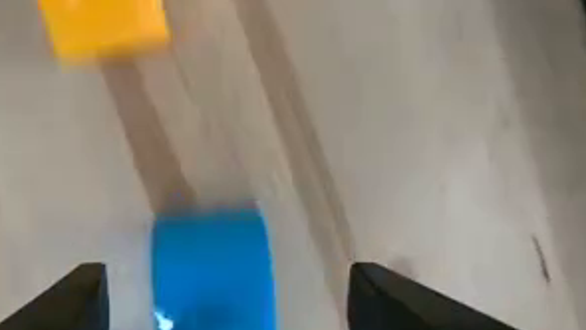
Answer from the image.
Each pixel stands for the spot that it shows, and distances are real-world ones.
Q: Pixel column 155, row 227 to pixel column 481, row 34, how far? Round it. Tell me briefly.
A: Just about 4 inches.
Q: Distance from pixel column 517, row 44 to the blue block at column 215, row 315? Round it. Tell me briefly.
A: Looks like 5 inches.
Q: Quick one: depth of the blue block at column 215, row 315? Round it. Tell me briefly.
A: About 6 inches from the camera.
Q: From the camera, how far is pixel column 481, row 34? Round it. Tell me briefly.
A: Pixel column 481, row 34 sits about 8 inches away.
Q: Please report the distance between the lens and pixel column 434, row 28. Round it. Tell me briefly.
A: 8 inches or so.
